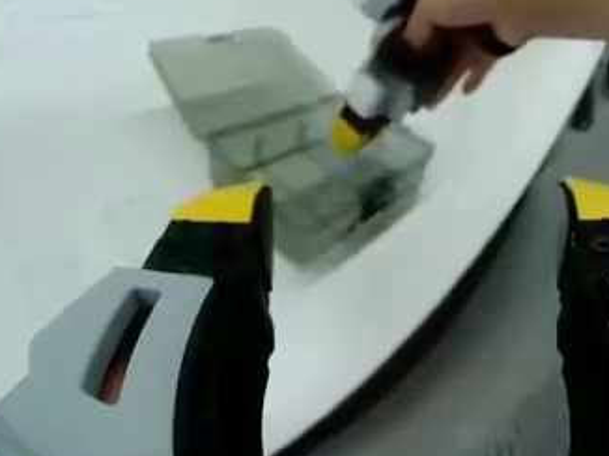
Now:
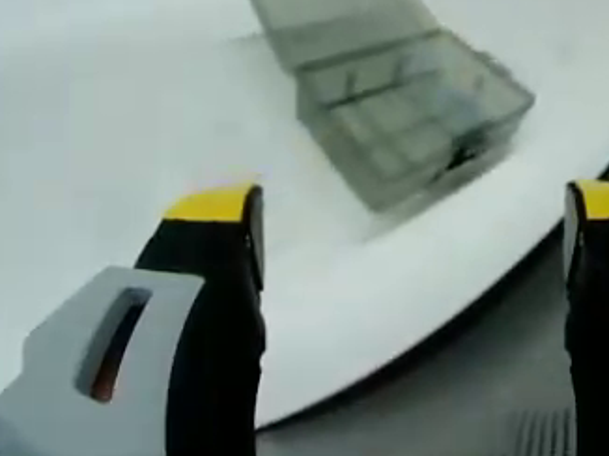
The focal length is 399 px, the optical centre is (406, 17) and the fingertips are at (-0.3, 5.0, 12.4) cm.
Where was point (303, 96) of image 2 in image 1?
[215, 161]
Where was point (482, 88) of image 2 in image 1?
[383, 145]
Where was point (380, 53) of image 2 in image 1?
[283, 119]
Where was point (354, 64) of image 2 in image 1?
[260, 130]
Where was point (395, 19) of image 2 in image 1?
[294, 87]
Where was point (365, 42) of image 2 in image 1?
[268, 108]
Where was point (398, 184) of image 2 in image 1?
[316, 237]
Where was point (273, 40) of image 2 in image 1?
[182, 110]
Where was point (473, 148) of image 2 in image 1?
[382, 199]
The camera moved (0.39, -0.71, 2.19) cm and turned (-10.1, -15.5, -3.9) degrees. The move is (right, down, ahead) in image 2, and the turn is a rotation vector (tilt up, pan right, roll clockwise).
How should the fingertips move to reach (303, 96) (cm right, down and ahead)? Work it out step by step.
Match in image 1: (215, 161)
Lens distortion: too large to triangulate
Depth ~ 28.3 cm
Right of the camera ~ -7.6 cm
Down from the camera ~ 5.8 cm
Offset = (right, down, depth) - fingertips = (-7.6, 5.8, 28.3) - (-0.3, 5.0, 12.4) = (-7.3, 0.8, 15.9) cm
Between the fingers? no
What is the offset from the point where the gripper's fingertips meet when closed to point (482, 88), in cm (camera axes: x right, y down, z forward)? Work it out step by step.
Match in image 1: (383, 145)
Lens distortion: too large to triangulate
Depth ~ 35.0 cm
Right of the camera ~ 6.8 cm
Down from the camera ~ 6.4 cm
Offset = (right, down, depth) - fingertips = (6.8, 6.4, 35.0) - (-0.3, 5.0, 12.4) = (7.1, 1.4, 22.6) cm
Between the fingers? no
